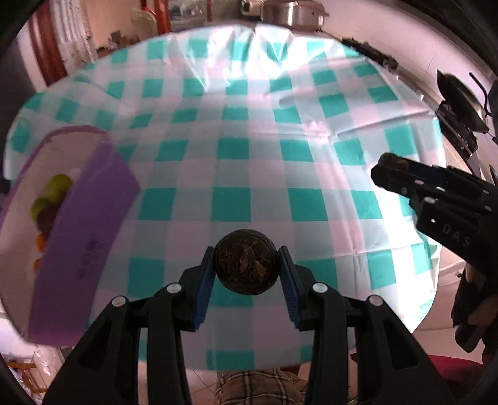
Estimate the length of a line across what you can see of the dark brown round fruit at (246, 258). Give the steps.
Physical size ≈ 3.9 cm
Endpoints: (246, 229), (246, 295)
Size in pixels = 295 - 229 = 66 px
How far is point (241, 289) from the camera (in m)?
0.101
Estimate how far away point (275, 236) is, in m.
0.249
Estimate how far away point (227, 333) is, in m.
0.187
